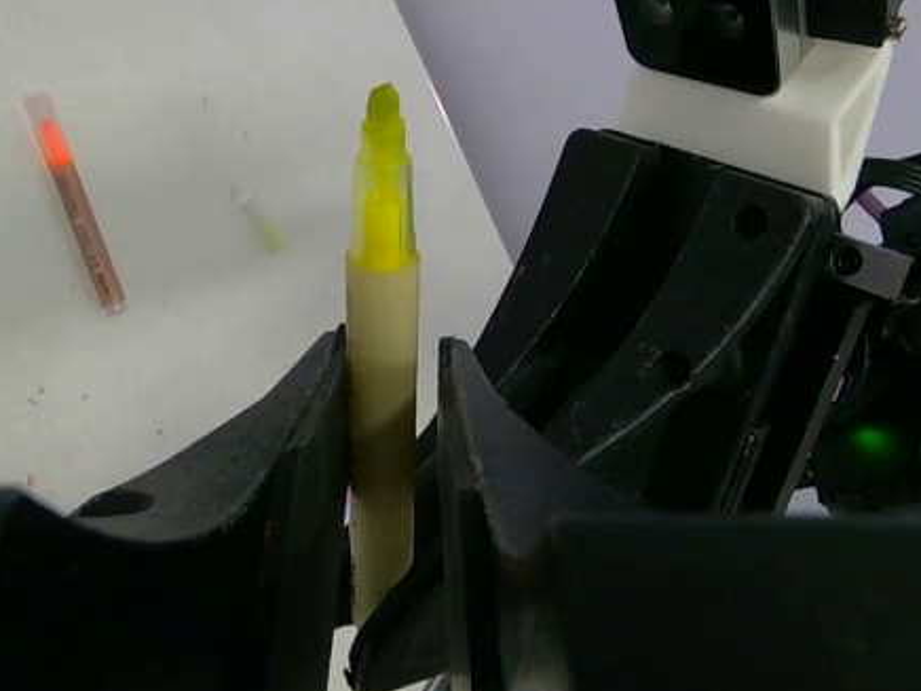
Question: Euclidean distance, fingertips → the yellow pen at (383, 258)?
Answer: Around 2.7 cm to the yellow pen at (383, 258).

